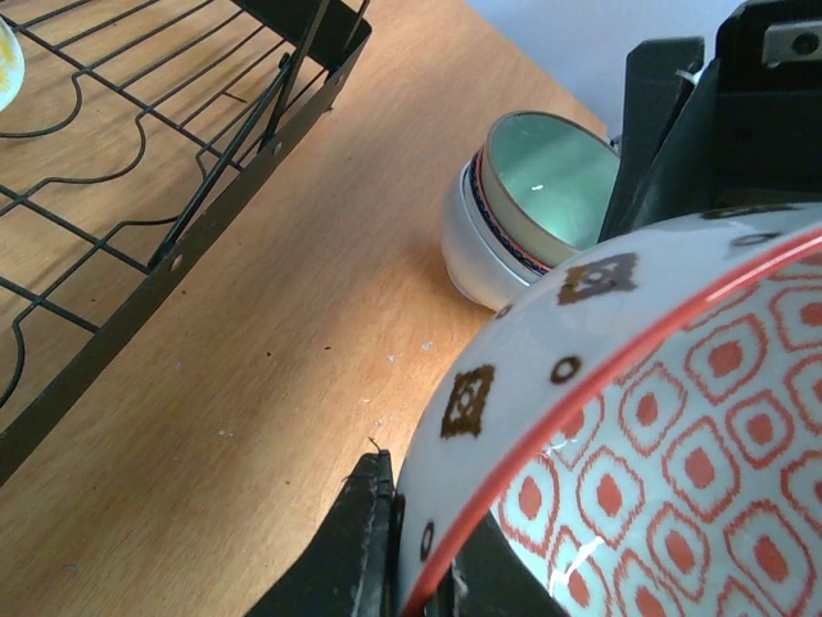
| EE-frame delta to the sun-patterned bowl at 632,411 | Right 0.05 m, then up 0.00 m, then forward 0.02 m |
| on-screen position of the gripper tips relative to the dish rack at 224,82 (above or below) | Below |
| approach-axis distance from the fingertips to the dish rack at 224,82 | 0.31 m |
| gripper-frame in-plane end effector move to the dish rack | Left 0.13 m, then up 0.06 m |
